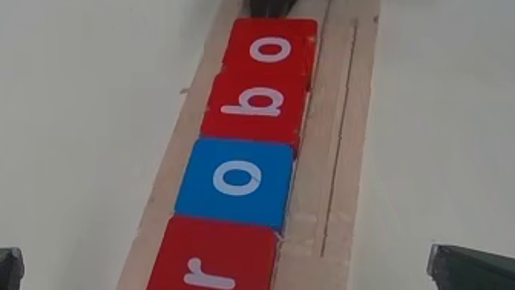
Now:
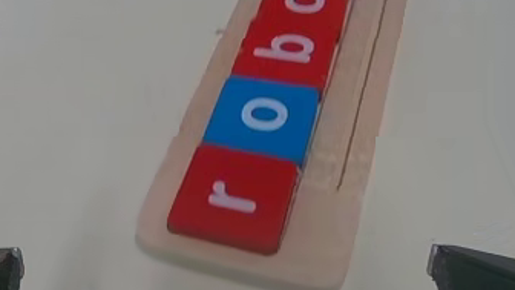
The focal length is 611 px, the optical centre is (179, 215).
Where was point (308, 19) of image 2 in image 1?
[275, 69]
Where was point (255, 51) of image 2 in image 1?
[222, 108]
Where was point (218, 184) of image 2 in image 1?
[193, 261]
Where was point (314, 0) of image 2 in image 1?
[280, 48]
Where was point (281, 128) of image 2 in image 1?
[255, 191]
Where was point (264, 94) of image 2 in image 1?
[235, 155]
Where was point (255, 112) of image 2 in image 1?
[227, 176]
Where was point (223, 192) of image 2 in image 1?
[199, 270]
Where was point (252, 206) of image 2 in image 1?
[231, 283]
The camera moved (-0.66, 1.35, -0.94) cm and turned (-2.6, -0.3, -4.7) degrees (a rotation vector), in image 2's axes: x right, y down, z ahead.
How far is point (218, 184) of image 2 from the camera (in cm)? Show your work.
In image 1: (193, 261)
Lens distortion: small
Corrected for the turn = (193, 261) rotated by (2.6, 0.3, 4.7) degrees = (193, 234)
Shift in y = 234 - 184 = 50 px
Pixels from centre = 234 - 215 = 19 px
Depth = (focal length * move down - pixels from centre * move ahead) / shift = (611 * 1.35 - 19 * (-0.94)) / 50 = (824.85 - (-17.86)) / 50 = 842.71 / 50 = 16.9 cm
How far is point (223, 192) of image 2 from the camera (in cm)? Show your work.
In image 1: (199, 270)
Lens distortion: small
Corrected for the turn = (199, 270) rotated by (2.6, 0.3, 4.7) degrees = (199, 244)
Shift in y = 244 - 192 = 52 px
Pixels from centre = 244 - 215 = 29 px
Depth = (focal length * move down - pixels from centre * move ahead) / shift = (611 * 1.35 - 29 * (-0.94)) / 52 = (824.85 - (-27.26)) / 52 = 852.11 / 52 = 16.4 cm
